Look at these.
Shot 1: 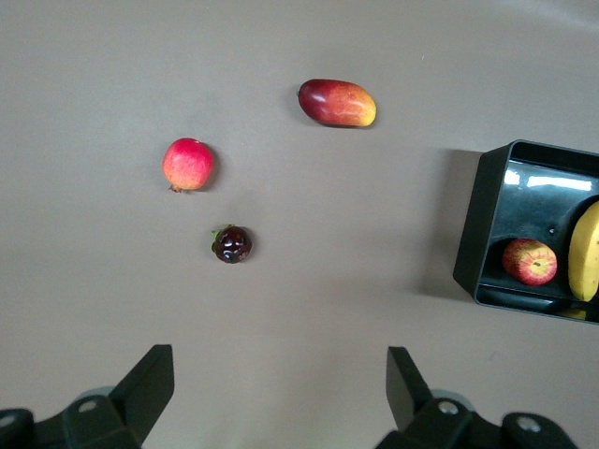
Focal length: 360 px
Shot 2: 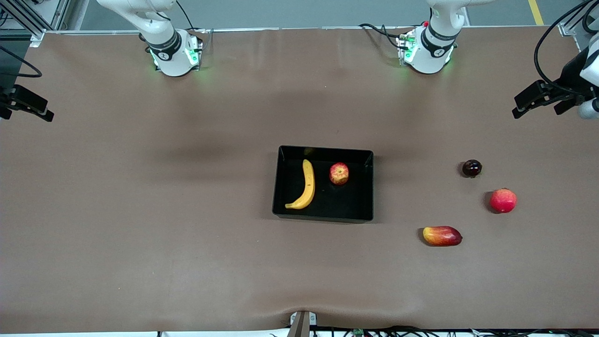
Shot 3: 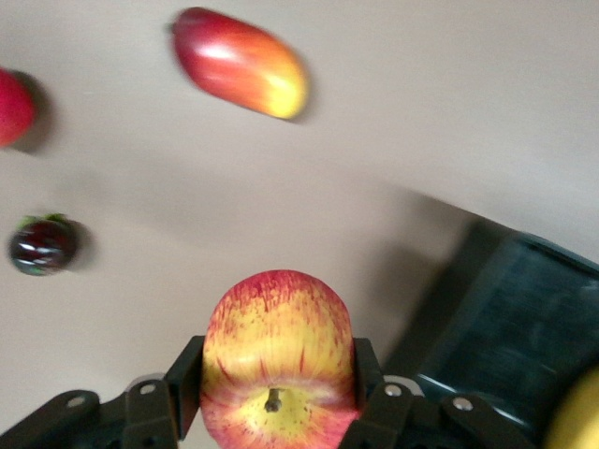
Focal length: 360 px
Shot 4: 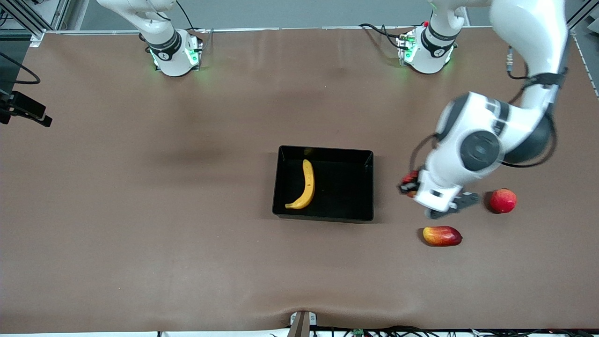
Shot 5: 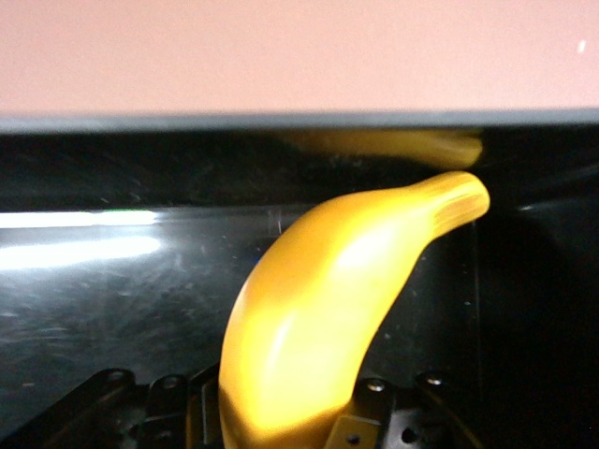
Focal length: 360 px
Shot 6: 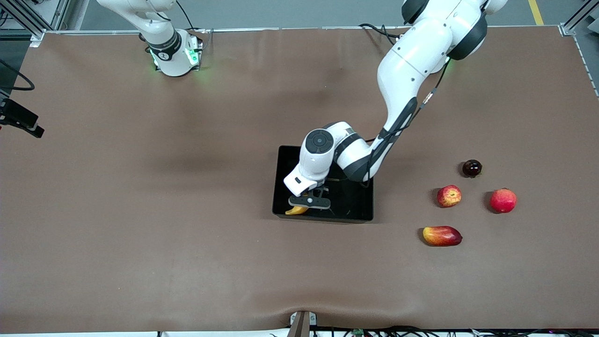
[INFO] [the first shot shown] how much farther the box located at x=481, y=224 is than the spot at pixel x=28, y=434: 453 mm.
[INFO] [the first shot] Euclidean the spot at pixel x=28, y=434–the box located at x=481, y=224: 572 mm.
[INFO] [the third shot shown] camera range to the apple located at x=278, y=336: 133 mm.
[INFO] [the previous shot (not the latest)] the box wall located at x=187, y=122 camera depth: 68 mm.
